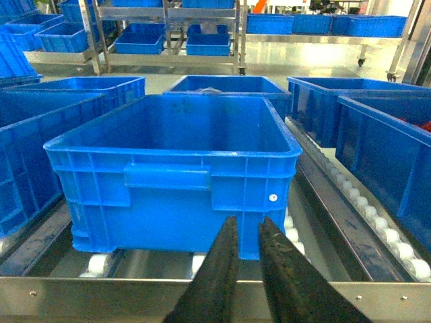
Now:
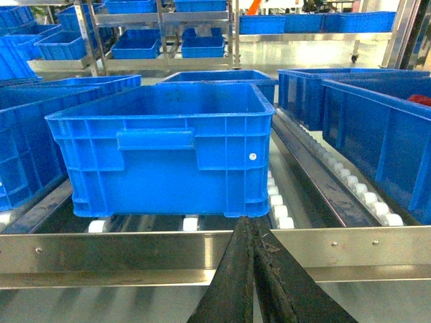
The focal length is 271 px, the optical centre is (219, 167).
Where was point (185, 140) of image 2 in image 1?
[200, 180]
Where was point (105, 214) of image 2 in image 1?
[107, 250]
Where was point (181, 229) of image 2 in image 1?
[190, 271]
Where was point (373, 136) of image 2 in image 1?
[396, 168]
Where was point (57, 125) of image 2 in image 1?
[57, 154]
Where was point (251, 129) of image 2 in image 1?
[274, 170]
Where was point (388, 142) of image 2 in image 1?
[414, 177]
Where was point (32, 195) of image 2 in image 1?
[27, 220]
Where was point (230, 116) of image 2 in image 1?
[252, 157]
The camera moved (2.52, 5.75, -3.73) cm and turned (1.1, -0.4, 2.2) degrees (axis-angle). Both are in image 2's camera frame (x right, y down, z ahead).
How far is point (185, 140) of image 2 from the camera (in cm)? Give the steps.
In image 1: (200, 180)
Lens distortion: small
Corrected for the turn = (200, 180) rotated by (-1.1, 0.4, -2.2) degrees = (202, 186)
Disparity in y = 186 - 140 = 46 px
Pixels from centre = 186 - 167 = 19 px
Depth = (focal length × move down - pixels from centre × move ahead) / disparity = (271 × 5.75 - 19 × (-3.73)) / 46 = (1558.25 - (-70.87)) / 46 = 1629.12 / 46 = 35.4 cm
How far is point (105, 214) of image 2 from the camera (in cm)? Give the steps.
In image 1: (107, 250)
Lens distortion: small
Corrected for the turn = (107, 250) rotated by (-1.1, 0.4, -2.2) degrees = (112, 260)
Disparity in y = 260 - 214 = 46 px
Pixels from centre = 260 - 167 = 93 px
Depth = (focal length × move down - pixels from centre × move ahead) / disparity = (271 × 5.75 - 93 × (-3.73)) / 46 = (1558.25 - (-346.89)) / 46 = 1905.14 / 46 = 41.4 cm
